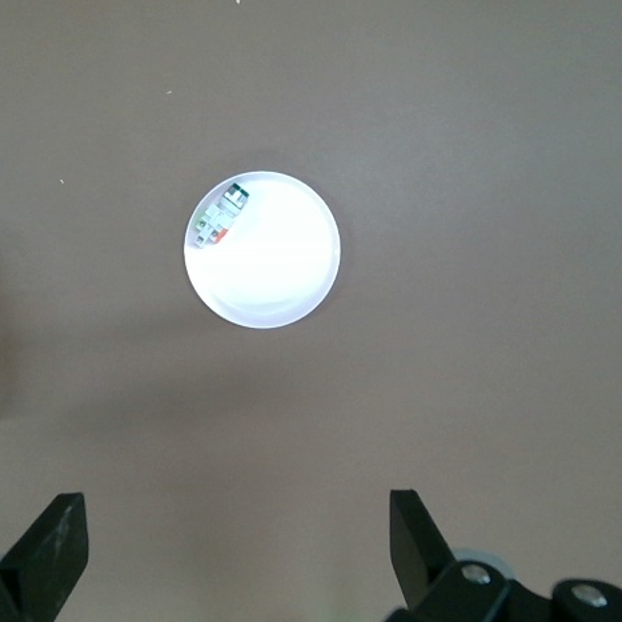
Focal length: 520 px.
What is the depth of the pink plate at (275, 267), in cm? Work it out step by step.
Actual span ≈ 18.7 cm
Edges: (184, 249), (341, 249)
Span in pixels = 341 − 184 = 157 px
Distance from the camera = focal length × actual span / span in pixels = 520 × 18.7 / 157 = 61.9 cm
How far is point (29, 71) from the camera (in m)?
0.603
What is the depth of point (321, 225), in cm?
61.4
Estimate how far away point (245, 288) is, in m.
0.631
